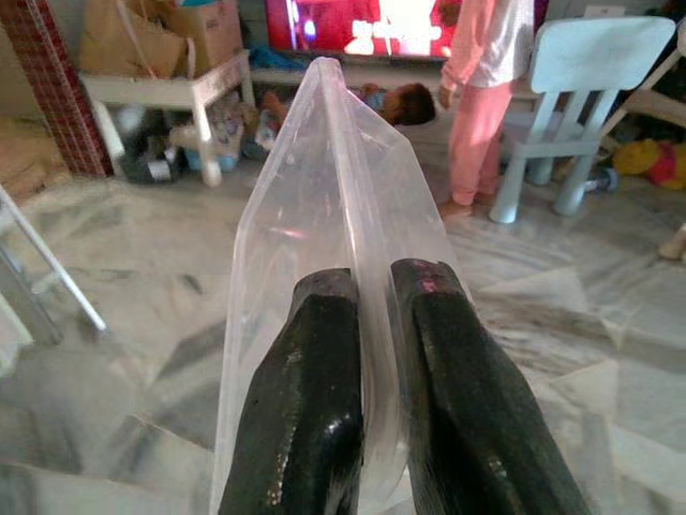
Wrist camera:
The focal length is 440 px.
Input: In this photo, does the surface at 65,480 lie less than 400mm from the point the shot was taken from?
Output: no
Input: Depth of the surface at 105,489 from the viewer? Answer in mm.
Output: 824
Input: How far from the camera would you say the surface at 144,471 is? Answer in mm.
Output: 846
Input: What is the distance between the camera and the surface at 389,433? Answer in mm.
Output: 77
Input: How far is it from the surface at 105,489 over to the surface at 144,471? Answer in mm.
Output: 70
